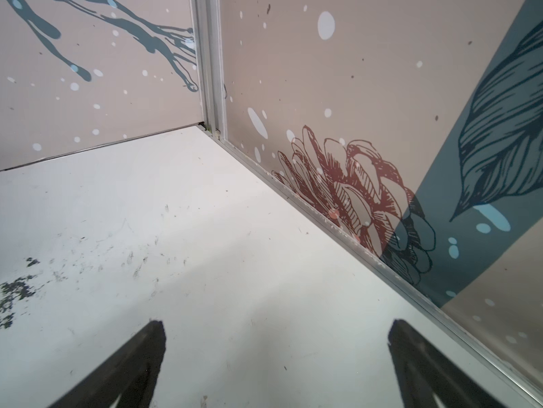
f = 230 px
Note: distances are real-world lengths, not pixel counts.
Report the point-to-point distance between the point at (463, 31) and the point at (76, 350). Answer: The distance separating the point at (463, 31) and the point at (76, 350) is roughly 14.4 inches.
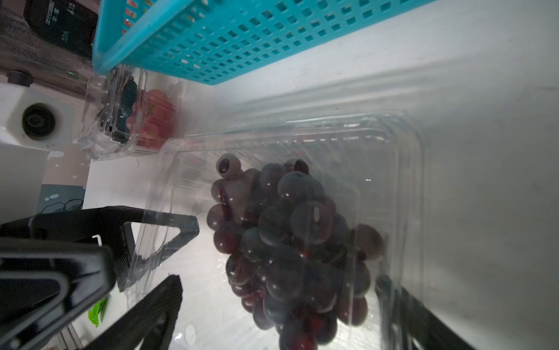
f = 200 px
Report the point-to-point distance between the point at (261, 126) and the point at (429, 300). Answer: The distance separating the point at (261, 126) and the point at (429, 300) is roughly 6.7 inches.
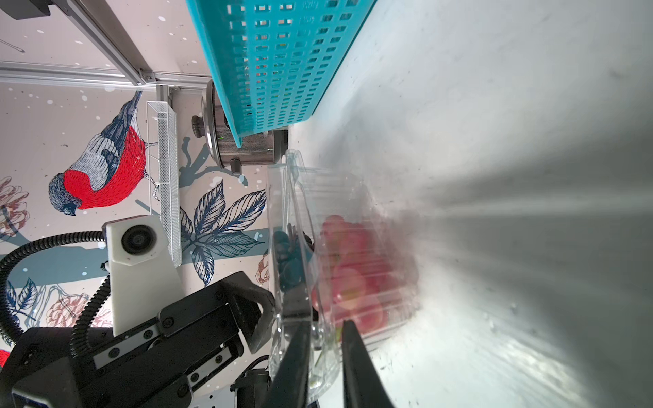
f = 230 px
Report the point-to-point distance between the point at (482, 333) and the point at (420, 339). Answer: The distance separating the point at (482, 333) and the point at (420, 339) is roughly 1.7 inches.
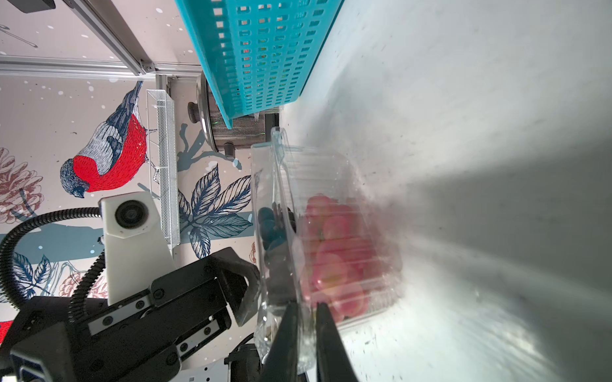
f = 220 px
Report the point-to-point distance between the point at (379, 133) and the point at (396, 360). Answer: The distance separating the point at (379, 133) and the point at (396, 360) is roughly 4.9 inches.
